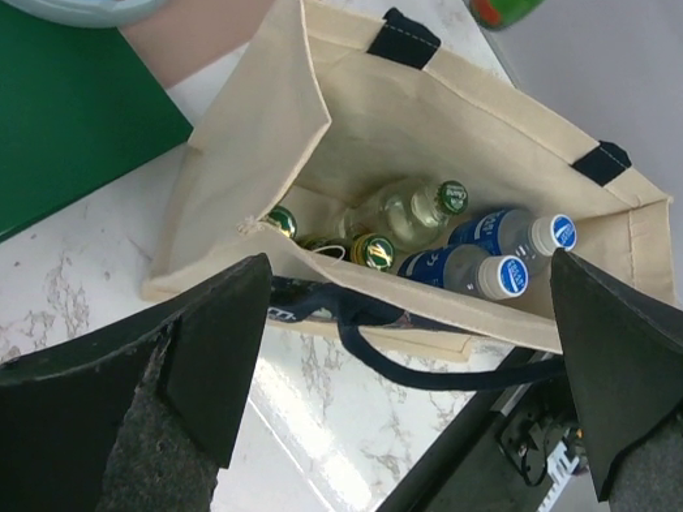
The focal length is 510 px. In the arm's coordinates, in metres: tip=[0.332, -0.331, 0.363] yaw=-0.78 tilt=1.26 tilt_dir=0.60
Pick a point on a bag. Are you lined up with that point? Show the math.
Bag: pixel (342, 102)
Going straight down, the gripper lands at: (199, 335)
Offset right in the image ~ 0.047 m
Offset up in the image ~ 0.151 m
Image right, in the arm's axes = (cos(yaw), sin(yaw)) = (cos(-0.78), sin(-0.78)) = (0.711, -0.703)
Image up, in the arm's axes = (-sin(yaw), cos(yaw)) = (0.703, 0.711)
Move = offset right * image right + offset up * image up = 0.047 * (0.711, -0.703) + 0.151 * (0.703, 0.711) = (0.140, 0.074) m
New position = tip + move = (0.332, -0.331) + (0.140, 0.074) = (0.472, -0.257) m
Length of the move = sqrt(0.140**2 + 0.074**2) = 0.158 m
Lined up (within 0.02 m)? 0.158 >= 0.02, so no
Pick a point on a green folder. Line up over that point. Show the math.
Green folder: pixel (81, 113)
Going straight down, the gripper lands at: (199, 335)
Offset right in the image ~ -0.114 m
Offset up in the image ~ 0.161 m
Image right, in the arm's axes = (cos(yaw), sin(yaw)) = (cos(-0.78), sin(-0.78)) = (0.711, -0.703)
Image up, in the arm's axes = (-sin(yaw), cos(yaw)) = (0.703, 0.711)
Move = offset right * image right + offset up * image up = -0.114 * (0.711, -0.703) + 0.161 * (0.703, 0.711) = (0.032, 0.195) m
New position = tip + move = (0.332, -0.331) + (0.032, 0.195) = (0.364, -0.136) m
Length of the move = sqrt(0.032**2 + 0.195**2) = 0.198 m
Lined up to begin with (within 0.02 m)? 0.198 >= 0.02, so no
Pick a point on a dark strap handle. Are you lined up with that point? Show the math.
Dark strap handle: pixel (538, 371)
Going straight down, the gripper lands at: (199, 335)
Offset right in the image ~ 0.218 m
Offset up in the image ~ -0.029 m
Image right, in the arm's axes = (cos(yaw), sin(yaw)) = (cos(-0.78), sin(-0.78)) = (0.711, -0.703)
Image up, in the arm's axes = (-sin(yaw), cos(yaw)) = (0.703, 0.711)
Move = offset right * image right + offset up * image up = 0.218 * (0.711, -0.703) + (-0.029) * (0.703, 0.711) = (0.135, -0.174) m
New position = tip + move = (0.332, -0.331) + (0.135, -0.174) = (0.467, -0.505) m
Length of the move = sqrt(0.135**2 + (-0.174)**2) = 0.220 m
Lined up (within 0.02 m)? 0.220 >= 0.02, so no
